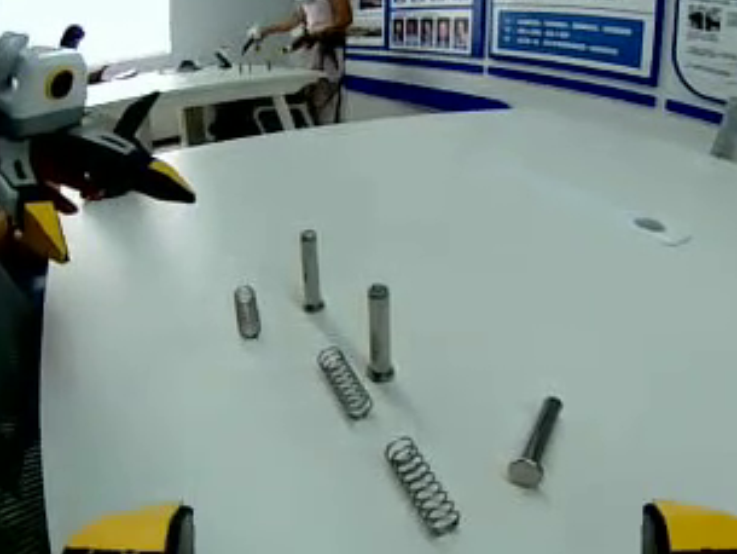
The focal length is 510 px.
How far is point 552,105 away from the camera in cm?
255.4

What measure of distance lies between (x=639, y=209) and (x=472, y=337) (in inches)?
14.72

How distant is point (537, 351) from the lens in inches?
12.39

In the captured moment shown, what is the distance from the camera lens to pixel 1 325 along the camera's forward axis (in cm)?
32.2

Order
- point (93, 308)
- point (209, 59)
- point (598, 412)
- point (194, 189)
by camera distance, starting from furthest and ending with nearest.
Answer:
point (209, 59) → point (194, 189) → point (93, 308) → point (598, 412)

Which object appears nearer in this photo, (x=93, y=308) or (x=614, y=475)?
(x=614, y=475)

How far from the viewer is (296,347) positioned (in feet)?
1.073

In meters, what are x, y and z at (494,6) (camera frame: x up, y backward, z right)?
(1.618, -2.669, 0.717)

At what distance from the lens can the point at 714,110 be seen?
174.8 cm

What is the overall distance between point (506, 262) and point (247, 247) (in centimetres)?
23.6

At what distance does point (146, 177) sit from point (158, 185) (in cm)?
1.2

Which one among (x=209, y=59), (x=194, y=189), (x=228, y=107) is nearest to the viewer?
(x=194, y=189)

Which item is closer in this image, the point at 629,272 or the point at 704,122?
the point at 629,272

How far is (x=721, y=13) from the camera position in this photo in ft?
5.057

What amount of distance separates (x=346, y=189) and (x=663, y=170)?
0.538m

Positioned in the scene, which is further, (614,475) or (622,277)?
(622,277)

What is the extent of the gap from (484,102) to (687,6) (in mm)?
1488

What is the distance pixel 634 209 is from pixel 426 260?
1.023 feet

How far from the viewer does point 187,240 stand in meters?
0.489

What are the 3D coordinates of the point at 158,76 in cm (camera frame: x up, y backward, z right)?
(132.0, -302.4, -143.0)

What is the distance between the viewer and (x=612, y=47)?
2097 mm

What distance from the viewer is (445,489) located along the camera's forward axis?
22.1 centimetres

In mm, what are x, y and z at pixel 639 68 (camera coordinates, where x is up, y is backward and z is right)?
(984, -2008, 1251)
